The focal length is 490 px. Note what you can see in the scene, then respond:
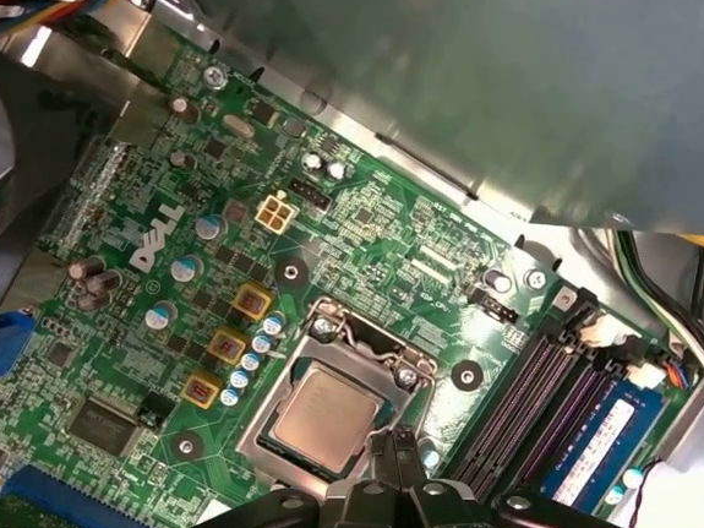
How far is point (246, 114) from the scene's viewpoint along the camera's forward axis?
0.550 feet

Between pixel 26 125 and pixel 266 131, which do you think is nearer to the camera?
pixel 26 125

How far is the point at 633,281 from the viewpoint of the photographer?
170 mm

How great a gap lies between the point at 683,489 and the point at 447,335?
0.13m

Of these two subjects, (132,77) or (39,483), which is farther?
(39,483)

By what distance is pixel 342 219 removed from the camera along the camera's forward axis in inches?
6.78

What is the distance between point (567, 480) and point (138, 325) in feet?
0.53

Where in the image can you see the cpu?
(328, 420)

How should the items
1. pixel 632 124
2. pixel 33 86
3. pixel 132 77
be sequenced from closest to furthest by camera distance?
1. pixel 632 124
2. pixel 33 86
3. pixel 132 77

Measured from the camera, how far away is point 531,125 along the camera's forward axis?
0.09 meters

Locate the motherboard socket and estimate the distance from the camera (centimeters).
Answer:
[340,399], 17.2 centimeters

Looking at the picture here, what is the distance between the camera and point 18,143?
0.10m

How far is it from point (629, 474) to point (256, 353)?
145 mm

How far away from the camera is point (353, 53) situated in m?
0.11

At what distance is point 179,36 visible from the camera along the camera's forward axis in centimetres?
16.3

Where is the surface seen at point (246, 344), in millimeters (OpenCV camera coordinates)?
(-37, 28, 170)

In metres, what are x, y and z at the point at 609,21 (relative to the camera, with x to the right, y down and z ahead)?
(0.028, -0.026, 0.051)

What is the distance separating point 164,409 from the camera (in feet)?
0.58

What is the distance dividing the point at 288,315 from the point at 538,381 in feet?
0.31
